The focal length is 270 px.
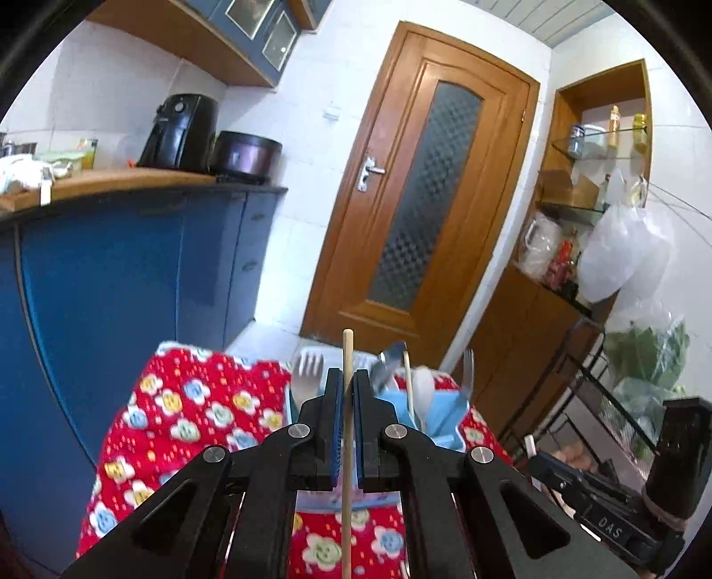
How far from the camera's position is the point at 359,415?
0.289 feet

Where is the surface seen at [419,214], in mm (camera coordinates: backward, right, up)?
(-1295, 345, 456)

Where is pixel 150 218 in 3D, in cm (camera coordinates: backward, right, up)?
(-45.3, -42.9, 18.6)

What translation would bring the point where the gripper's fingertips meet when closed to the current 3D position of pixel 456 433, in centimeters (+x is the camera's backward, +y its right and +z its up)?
(-13.8, 11.9, -10.9)

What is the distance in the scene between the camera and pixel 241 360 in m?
0.406

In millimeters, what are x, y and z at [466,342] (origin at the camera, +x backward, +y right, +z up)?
(-1456, 659, -210)

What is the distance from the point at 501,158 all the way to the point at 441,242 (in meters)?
0.586

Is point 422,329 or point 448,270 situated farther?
point 422,329

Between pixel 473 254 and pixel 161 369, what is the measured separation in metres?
1.423

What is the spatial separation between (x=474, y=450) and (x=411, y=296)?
56.42 inches

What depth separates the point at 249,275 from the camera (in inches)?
49.60

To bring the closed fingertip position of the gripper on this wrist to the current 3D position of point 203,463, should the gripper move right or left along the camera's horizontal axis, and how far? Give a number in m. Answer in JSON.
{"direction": "left", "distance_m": 0.040}

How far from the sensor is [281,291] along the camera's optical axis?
1.494 metres

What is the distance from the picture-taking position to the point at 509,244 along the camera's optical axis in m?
1.250

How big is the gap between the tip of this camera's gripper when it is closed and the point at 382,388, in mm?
120

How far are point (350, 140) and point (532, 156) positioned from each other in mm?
994

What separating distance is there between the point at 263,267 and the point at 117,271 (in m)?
1.052

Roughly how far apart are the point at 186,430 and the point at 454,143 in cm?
148.6

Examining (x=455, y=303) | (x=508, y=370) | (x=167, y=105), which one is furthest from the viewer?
(x=455, y=303)

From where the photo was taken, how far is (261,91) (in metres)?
1.066

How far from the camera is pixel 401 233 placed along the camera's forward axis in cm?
133.8

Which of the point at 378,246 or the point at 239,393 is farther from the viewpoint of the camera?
the point at 378,246

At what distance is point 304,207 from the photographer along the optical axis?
1.316m

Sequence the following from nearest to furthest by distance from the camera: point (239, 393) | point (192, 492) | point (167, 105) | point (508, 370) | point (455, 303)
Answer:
1. point (192, 492)
2. point (239, 393)
3. point (167, 105)
4. point (508, 370)
5. point (455, 303)

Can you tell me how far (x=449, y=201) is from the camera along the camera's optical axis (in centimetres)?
125.7

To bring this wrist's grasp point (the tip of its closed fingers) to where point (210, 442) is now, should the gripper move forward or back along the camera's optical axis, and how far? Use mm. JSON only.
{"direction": "forward", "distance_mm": 138}

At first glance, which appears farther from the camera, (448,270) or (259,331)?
(259,331)
